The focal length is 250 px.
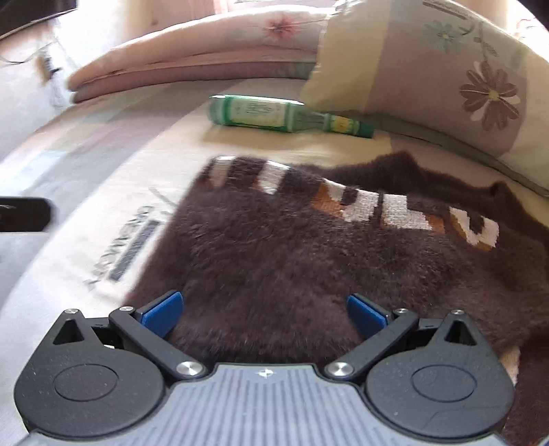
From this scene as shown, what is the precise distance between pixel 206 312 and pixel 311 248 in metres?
0.08

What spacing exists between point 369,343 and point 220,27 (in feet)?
2.23

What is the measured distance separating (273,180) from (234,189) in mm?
36

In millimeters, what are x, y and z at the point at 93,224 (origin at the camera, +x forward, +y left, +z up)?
(228, 181, 11)

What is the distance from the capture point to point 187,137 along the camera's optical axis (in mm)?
338

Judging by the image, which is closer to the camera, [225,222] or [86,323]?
[86,323]

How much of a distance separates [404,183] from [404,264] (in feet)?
0.29

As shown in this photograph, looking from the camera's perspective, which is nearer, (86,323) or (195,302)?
(86,323)

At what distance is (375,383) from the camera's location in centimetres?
4.9

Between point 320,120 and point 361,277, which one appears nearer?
point 361,277

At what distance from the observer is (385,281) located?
0.15m

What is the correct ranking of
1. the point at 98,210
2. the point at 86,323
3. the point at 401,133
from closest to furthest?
the point at 86,323
the point at 98,210
the point at 401,133

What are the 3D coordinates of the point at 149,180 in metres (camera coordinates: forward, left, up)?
(0.272, 0.134, 0.064)

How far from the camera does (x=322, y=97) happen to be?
33.2cm

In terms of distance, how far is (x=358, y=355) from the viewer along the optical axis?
0.06 m

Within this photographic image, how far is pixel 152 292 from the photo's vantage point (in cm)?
15.7

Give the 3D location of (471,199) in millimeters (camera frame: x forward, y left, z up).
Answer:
(188, -200, 35)

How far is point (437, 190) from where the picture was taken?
0.20 meters

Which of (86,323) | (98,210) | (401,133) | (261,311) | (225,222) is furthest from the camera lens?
(401,133)

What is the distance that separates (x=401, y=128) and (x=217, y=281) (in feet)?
1.08

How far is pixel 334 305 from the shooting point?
146 millimetres

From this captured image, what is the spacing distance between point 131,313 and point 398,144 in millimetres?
348

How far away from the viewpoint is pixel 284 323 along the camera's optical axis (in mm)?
140
